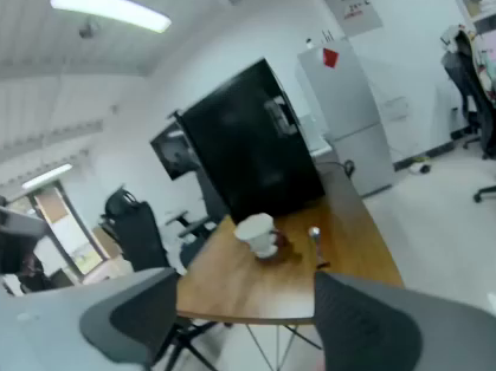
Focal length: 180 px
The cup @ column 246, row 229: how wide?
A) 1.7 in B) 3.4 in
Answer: B) 3.4 in
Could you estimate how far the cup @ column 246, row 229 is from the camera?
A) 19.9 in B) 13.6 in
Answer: A) 19.9 in
